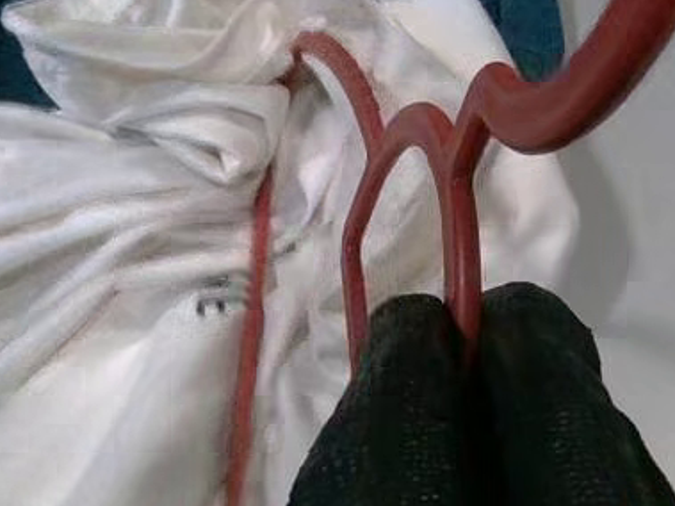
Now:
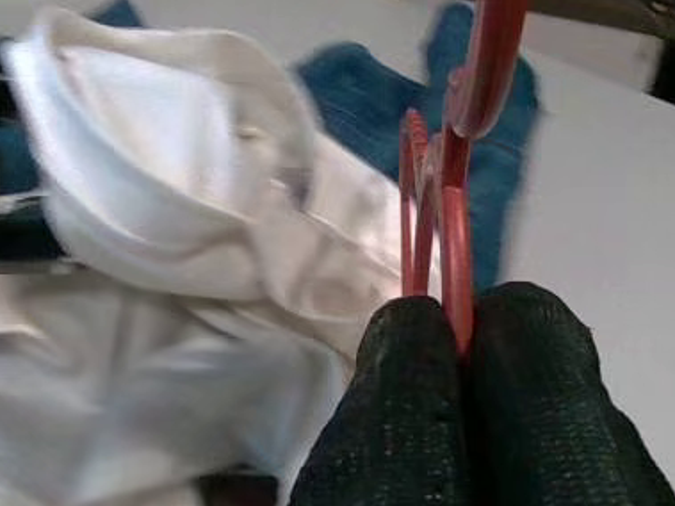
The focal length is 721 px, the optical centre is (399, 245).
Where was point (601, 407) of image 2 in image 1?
on the gripper
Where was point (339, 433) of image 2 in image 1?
on the gripper
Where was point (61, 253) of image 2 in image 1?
moved
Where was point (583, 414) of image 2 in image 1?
on the gripper
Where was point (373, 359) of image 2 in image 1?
on the gripper
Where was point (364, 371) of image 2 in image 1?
on the gripper
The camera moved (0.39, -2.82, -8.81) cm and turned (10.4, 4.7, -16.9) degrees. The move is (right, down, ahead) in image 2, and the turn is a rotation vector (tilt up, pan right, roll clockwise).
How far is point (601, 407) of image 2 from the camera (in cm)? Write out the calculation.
In image 1: it moves with the camera, so can't triangulate
Depth by eye ~ 6.6 cm
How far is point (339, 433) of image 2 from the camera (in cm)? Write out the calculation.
In image 1: it moves with the camera, so can't triangulate
Depth by eye ~ 6.7 cm
